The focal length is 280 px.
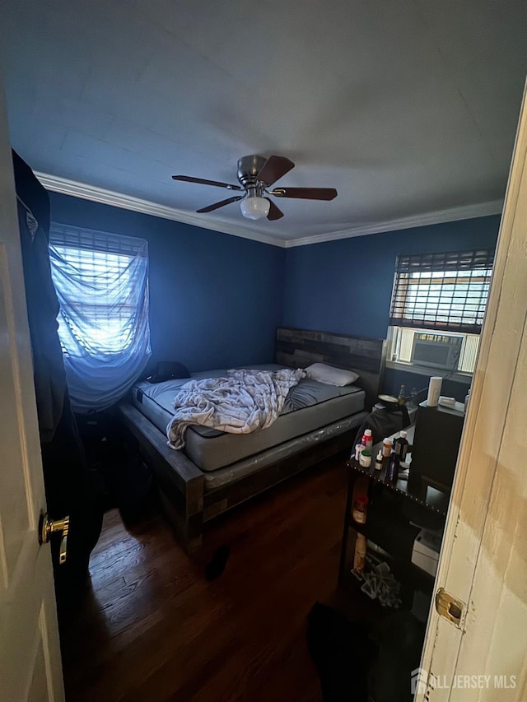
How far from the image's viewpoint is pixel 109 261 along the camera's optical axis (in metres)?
2.70

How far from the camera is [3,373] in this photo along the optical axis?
54 centimetres

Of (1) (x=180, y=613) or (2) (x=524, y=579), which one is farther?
(1) (x=180, y=613)

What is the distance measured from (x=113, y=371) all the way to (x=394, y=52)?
2968mm

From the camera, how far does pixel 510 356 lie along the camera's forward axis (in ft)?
1.51

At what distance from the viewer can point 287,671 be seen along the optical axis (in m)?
1.21

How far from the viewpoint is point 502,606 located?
47cm

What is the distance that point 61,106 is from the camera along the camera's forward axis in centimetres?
144

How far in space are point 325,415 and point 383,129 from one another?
2.17 meters

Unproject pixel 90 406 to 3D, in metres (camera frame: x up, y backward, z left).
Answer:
(-0.53, -2.64, 1.66)

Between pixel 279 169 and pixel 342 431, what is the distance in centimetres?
234

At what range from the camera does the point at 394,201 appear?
2484mm

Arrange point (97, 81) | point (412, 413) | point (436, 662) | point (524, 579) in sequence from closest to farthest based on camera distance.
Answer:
point (524, 579), point (436, 662), point (97, 81), point (412, 413)

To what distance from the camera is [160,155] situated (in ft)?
6.14

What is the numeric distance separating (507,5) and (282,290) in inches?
137

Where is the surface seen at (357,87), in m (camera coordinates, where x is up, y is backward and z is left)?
(1.17, -1.23, -0.42)

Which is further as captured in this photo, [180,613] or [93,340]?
[93,340]

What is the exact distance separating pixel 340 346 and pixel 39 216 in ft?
10.3

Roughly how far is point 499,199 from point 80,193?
12.0ft

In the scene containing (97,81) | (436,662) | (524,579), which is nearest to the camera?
(524,579)

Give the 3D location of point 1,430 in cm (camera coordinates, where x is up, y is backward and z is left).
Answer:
(-15, -53, 50)

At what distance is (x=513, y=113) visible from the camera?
130 centimetres
